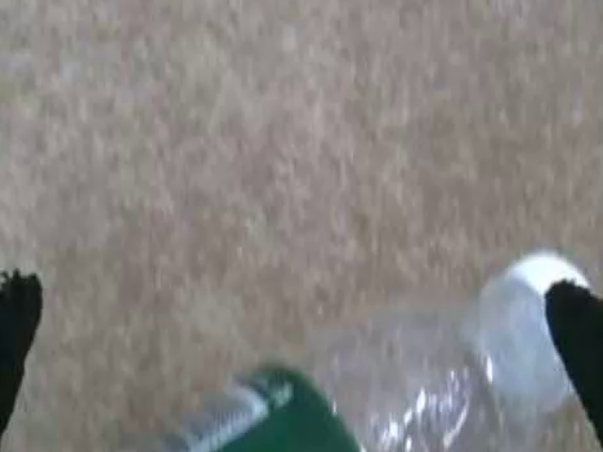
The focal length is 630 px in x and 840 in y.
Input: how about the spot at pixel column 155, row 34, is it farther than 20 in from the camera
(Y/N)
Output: N.
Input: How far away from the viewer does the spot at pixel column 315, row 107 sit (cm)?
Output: Looks like 25.1 cm.
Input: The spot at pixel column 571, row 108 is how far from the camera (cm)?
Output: About 27.4 cm.
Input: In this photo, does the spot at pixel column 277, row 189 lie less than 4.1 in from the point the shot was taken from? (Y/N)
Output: N.
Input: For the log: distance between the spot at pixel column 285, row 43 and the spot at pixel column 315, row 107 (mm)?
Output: Estimated: 28 mm.
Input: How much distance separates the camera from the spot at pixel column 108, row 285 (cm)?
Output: 20.0 cm or so.
